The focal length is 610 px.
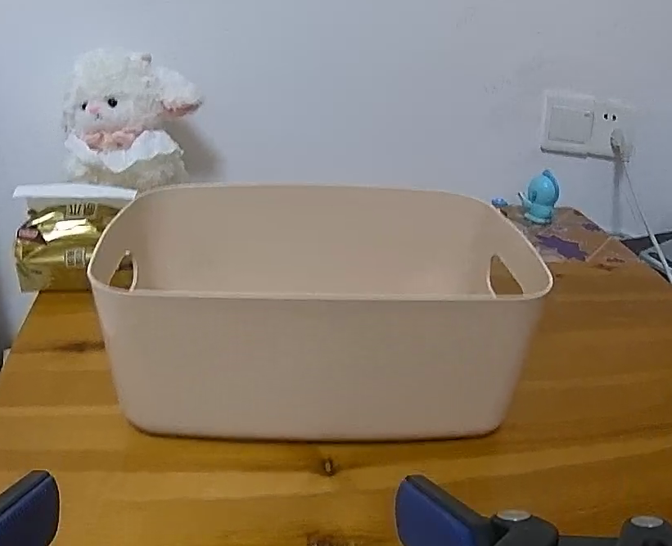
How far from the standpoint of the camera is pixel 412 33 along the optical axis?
771mm

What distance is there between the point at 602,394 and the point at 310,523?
282 mm

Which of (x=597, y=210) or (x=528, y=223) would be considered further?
(x=597, y=210)

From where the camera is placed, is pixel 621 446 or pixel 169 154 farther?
pixel 169 154

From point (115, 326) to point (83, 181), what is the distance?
1.159ft

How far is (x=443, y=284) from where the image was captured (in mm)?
562

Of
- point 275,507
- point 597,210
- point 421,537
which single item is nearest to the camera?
point 421,537

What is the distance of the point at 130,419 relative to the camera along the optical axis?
0.39 meters

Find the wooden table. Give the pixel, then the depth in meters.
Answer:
[638,391], 0.485 meters

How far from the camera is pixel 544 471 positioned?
392mm

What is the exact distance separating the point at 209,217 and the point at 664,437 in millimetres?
425

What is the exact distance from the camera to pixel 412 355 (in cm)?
36.4

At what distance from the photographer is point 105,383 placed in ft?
1.48

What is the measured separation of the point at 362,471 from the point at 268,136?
1.717 ft

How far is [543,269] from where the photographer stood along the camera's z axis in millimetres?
397

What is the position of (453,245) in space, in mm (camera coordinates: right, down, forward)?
(106, -26, 545)

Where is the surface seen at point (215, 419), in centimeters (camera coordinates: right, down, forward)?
(-7.7, 9.5, 38.3)

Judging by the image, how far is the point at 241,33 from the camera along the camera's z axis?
2.386ft
